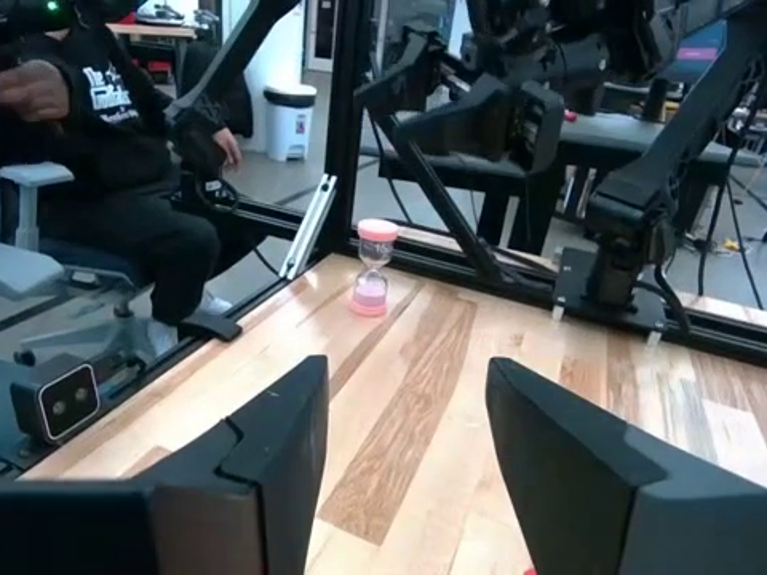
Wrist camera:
If the hand keeps moving straight where it points, how far until the fingertips are level with the pink hourglass? Give it in cm.
43.5
